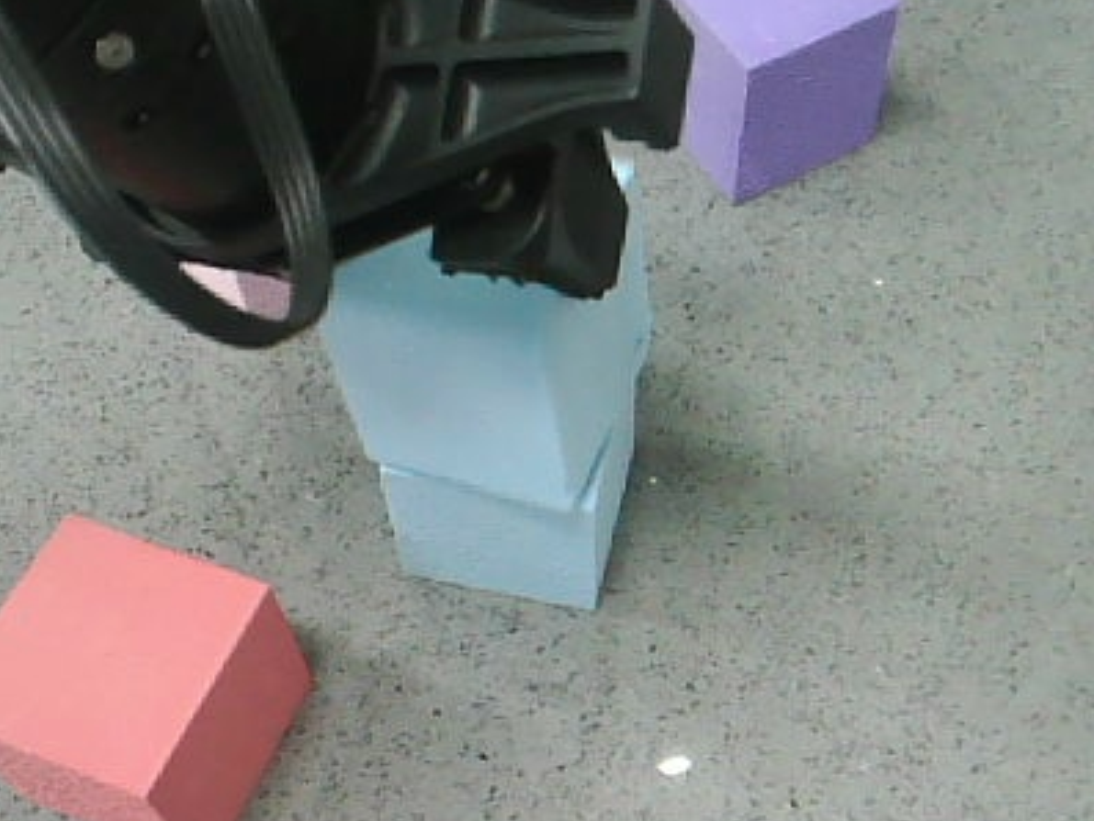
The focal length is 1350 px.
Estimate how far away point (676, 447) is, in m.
0.434
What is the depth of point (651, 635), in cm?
40.2
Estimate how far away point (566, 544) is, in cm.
37.3
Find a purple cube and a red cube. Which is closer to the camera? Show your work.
Purple cube: at (792, 23), depth ≈ 44.0 cm
Red cube: at (136, 684), depth ≈ 33.2 cm
Compare the depths: 33.2 < 44.0
Closer: red cube
